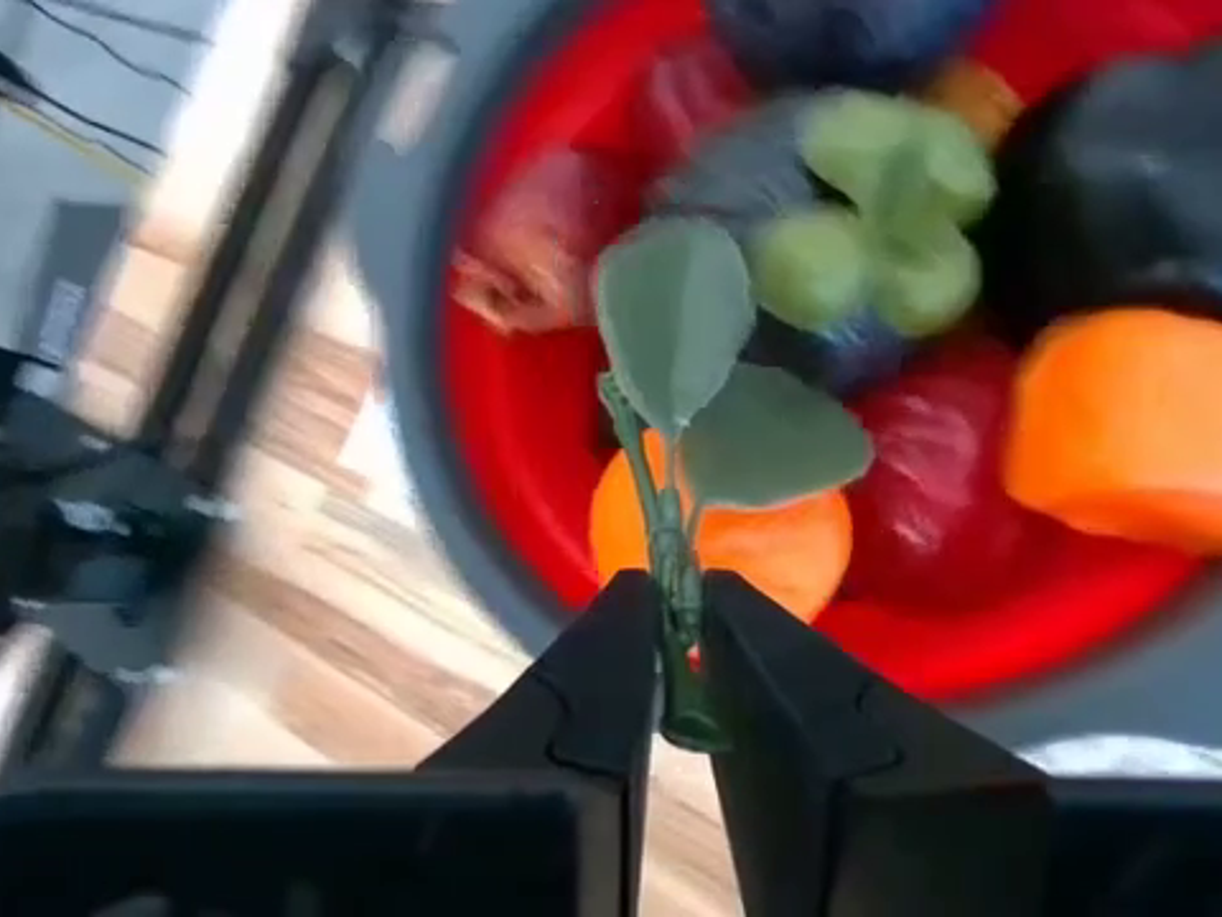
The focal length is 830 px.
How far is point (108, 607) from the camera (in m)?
0.488
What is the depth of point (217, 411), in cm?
50.4
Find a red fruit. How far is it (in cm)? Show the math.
Location: (945, 538)
Edges: (942, 605), (950, 346)
Size in the image = √((950 - 942)² + (605 - 346)²) = 259 px
Real size ≈ 5.1 cm
Depth = focal length × real size / size in the image = 830 × 5.1 / 259 = 16.3 cm
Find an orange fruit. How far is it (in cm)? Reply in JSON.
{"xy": [782, 546], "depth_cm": 15.3}
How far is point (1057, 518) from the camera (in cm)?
13.8
